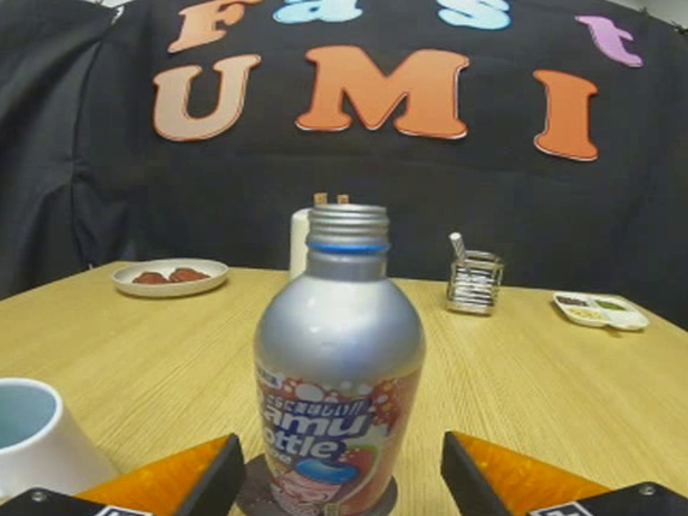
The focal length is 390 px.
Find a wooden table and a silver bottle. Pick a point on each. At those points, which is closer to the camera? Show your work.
Wooden table: pixel (610, 411), depth ≈ 29.6 cm
Silver bottle: pixel (337, 369), depth ≈ 13.9 cm
Compare the depths: 13.9 < 29.6
Answer: silver bottle
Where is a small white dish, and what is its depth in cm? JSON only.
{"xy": [600, 309], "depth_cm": 55.0}
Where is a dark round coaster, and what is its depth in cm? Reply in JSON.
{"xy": [268, 508], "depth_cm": 19.7}
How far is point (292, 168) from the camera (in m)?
0.809
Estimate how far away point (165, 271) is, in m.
0.727
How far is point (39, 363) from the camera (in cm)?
32.9
